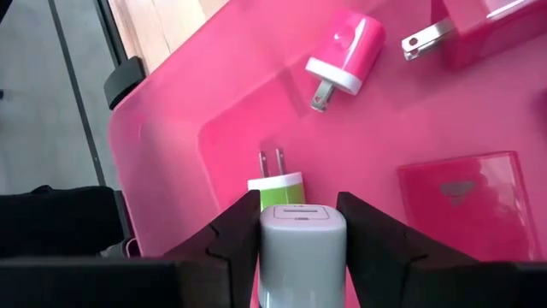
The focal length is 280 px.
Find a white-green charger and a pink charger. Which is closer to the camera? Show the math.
White-green charger: pixel (283, 196), depth ≈ 16.6 cm
Pink charger: pixel (346, 51), depth ≈ 14.2 cm
Comparison: 14.2 < 16.6
Closer: pink charger
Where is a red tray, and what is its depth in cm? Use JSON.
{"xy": [171, 94], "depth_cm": 18.5}
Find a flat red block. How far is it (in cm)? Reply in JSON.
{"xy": [457, 201], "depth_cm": 11.8}
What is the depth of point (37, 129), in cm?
199.2
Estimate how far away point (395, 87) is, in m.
0.157
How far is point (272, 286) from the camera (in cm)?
8.3
